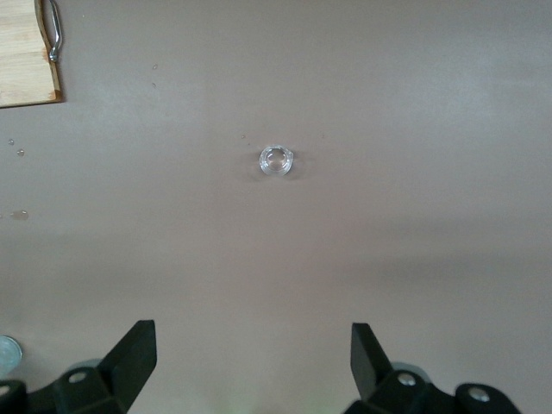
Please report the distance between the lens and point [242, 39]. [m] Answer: ~0.526 m
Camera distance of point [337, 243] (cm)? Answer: ~58.3 cm
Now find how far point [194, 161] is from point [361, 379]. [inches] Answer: ~19.3 in
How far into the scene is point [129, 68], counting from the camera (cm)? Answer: ~53.8 cm
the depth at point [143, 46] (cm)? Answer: ~53.1 cm
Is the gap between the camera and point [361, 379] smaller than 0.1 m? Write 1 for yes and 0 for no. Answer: 0
